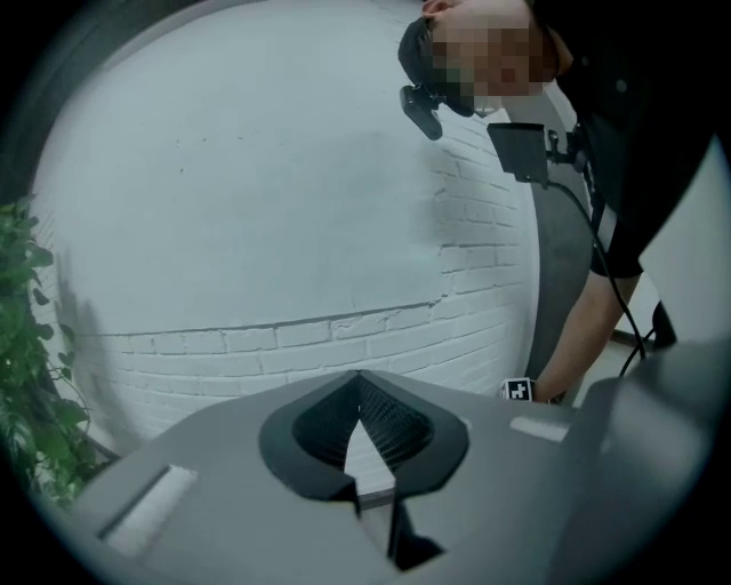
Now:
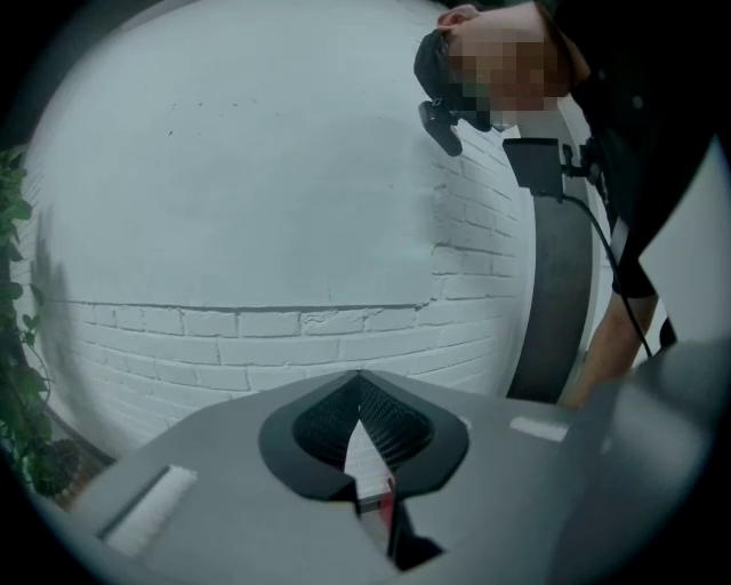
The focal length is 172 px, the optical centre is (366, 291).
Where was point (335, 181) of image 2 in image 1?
[345, 202]
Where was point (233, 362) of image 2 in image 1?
[274, 371]
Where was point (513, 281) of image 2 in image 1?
[518, 269]
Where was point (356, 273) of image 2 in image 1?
[375, 281]
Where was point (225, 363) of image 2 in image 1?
[267, 373]
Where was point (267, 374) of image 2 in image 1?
[305, 377]
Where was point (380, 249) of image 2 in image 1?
[393, 258]
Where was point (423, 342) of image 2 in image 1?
[439, 334]
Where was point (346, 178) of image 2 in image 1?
[355, 198]
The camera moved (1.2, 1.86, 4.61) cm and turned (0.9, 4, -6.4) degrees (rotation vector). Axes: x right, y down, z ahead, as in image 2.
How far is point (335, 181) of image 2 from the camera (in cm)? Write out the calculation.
In image 1: (345, 202)
Lens distortion: too large to triangulate
Depth ≈ 27.1 cm
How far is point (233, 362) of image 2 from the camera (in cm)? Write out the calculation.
In image 1: (274, 371)
Lens distortion: too large to triangulate
Depth ≈ 27.2 cm
